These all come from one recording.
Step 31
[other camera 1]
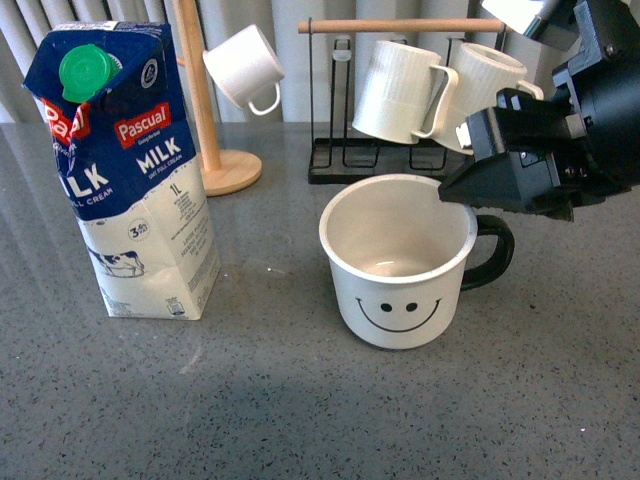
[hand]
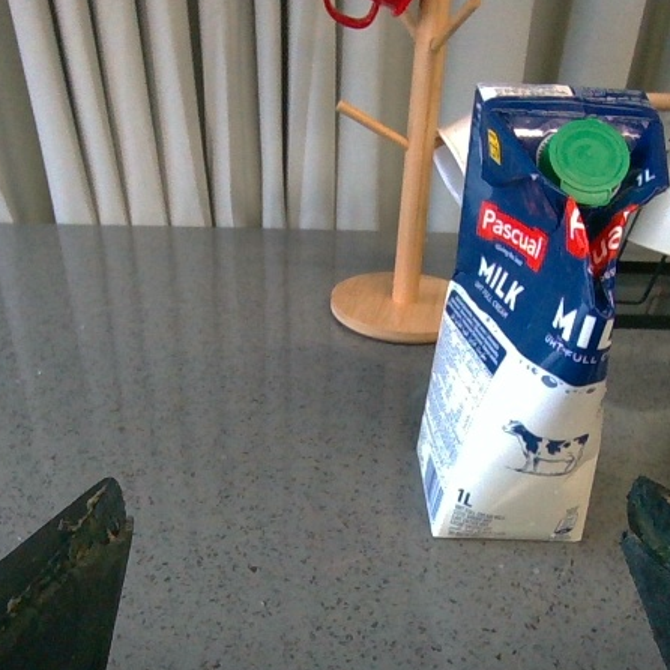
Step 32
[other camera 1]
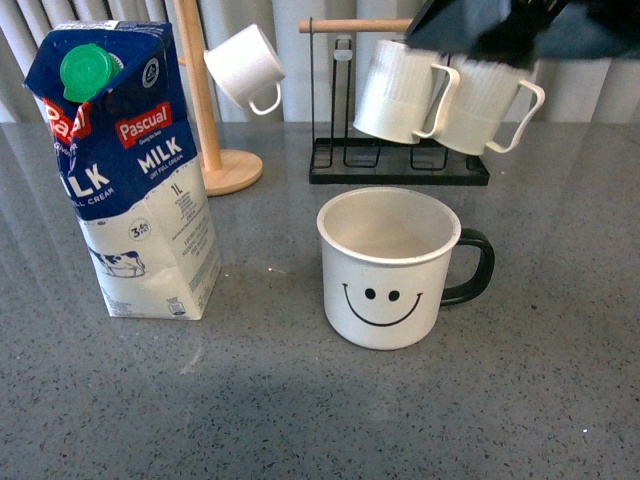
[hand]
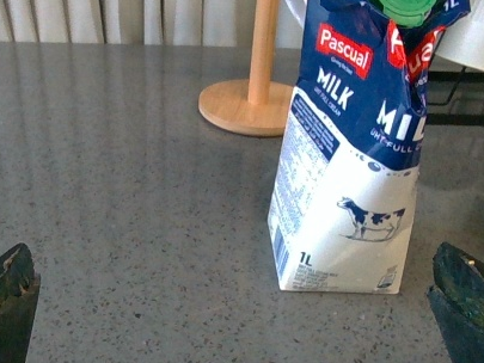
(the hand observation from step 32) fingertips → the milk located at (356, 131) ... 15.6 centimeters
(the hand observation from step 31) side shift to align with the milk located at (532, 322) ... 7.7 centimeters to the right
